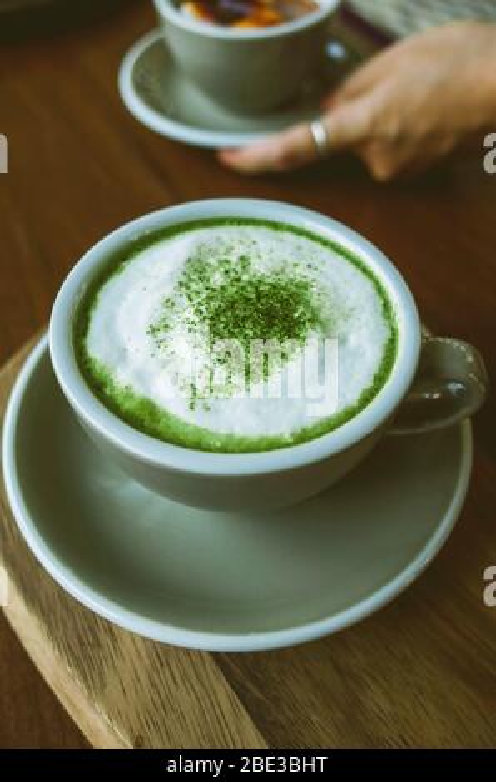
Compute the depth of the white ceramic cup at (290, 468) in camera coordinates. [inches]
13.3 in
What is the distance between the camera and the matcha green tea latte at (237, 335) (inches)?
14.7 in
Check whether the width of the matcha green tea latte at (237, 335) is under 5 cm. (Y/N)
N
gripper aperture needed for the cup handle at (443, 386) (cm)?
2.4 cm
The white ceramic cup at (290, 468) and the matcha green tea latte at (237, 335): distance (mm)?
58 mm
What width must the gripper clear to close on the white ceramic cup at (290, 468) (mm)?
95 mm
